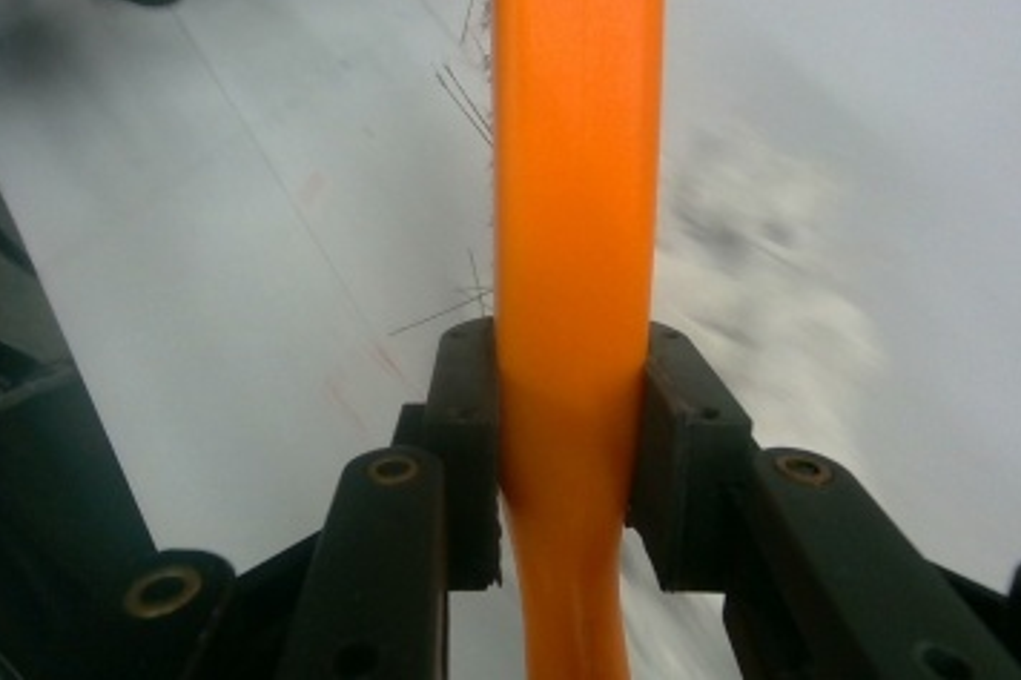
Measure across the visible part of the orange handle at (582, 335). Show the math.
Physical size ≈ 2.2 cm
Opposite edges: (494, 335), (646, 335)
Apparent size = 646 - 494 = 152 px
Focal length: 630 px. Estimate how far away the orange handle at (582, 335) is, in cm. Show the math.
Depth = focal length · physical size / apparent size = 630 · 2.2 / 152 = 9.1 cm
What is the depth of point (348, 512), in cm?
6.4
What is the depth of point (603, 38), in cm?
7.9
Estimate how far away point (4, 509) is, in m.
0.314
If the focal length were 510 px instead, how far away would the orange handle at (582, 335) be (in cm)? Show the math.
Depth = focal length · physical size / apparent size = 510 · 2.2 / 152 = 7.4 cm
